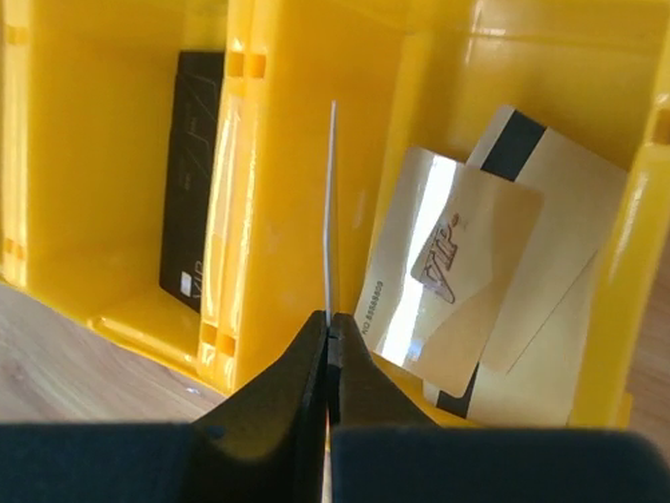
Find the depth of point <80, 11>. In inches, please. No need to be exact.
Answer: Roughly 9 inches.
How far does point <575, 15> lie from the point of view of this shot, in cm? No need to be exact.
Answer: Point <575, 15> sits about 15 centimetres away.
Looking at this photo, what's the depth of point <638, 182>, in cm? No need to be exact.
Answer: The camera is 12 centimetres from point <638, 182>.
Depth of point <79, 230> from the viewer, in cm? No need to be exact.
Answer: Roughly 27 centimetres.
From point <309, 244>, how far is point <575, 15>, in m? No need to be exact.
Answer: That's roughly 0.11 metres.
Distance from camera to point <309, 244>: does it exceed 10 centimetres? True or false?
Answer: True.
